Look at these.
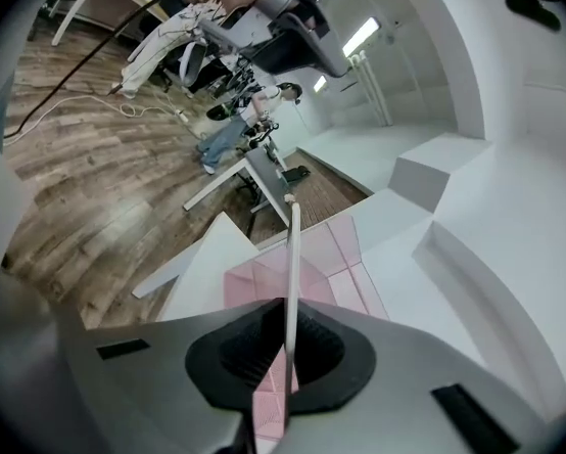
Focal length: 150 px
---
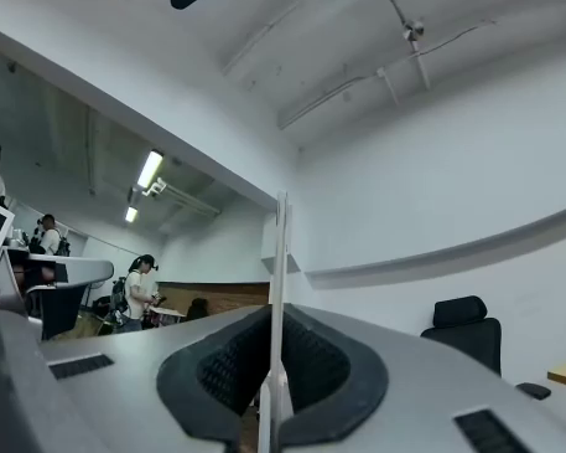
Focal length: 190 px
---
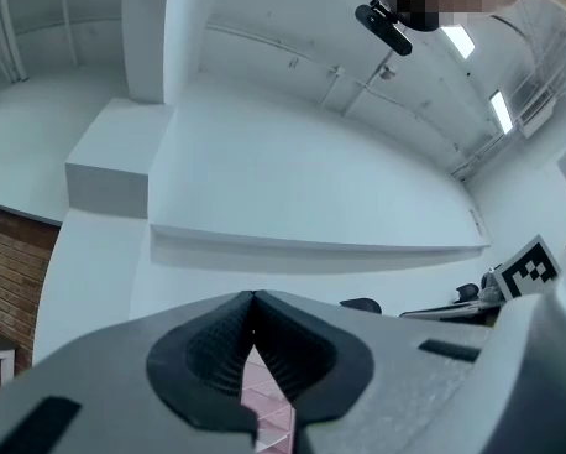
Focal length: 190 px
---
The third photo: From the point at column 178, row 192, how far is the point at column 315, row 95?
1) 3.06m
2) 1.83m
2
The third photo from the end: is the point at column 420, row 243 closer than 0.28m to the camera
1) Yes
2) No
2
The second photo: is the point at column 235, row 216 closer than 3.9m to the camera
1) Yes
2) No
1
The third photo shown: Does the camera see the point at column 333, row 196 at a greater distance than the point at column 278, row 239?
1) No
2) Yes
2
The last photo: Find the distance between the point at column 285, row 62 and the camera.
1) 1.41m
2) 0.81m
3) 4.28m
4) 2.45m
1
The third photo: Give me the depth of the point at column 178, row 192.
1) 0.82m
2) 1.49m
1
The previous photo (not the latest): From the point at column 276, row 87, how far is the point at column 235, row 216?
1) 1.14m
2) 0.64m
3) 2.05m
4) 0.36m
3
